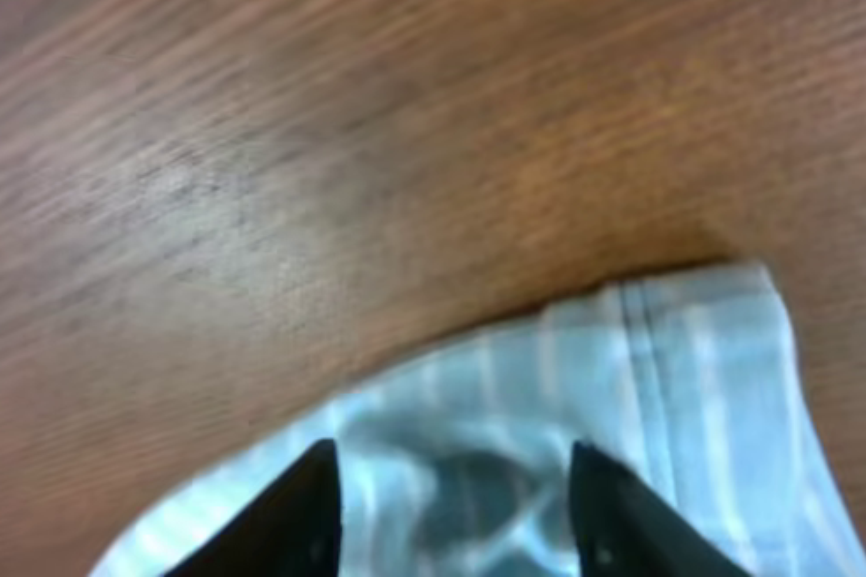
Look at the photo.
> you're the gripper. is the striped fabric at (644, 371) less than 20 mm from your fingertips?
no
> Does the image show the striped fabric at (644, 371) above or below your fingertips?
above
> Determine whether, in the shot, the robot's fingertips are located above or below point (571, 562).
above
